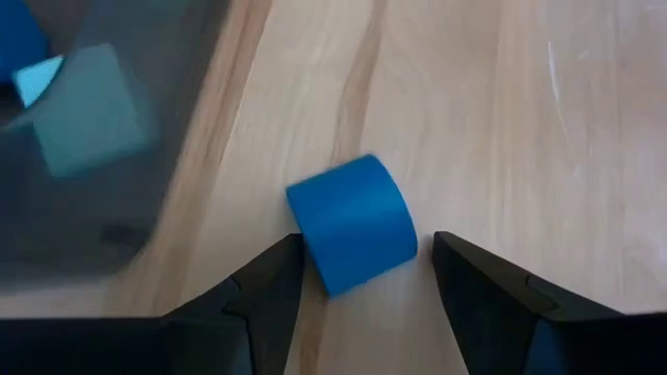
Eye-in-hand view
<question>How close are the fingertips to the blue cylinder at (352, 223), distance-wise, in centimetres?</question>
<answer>about 1.7 centimetres</answer>
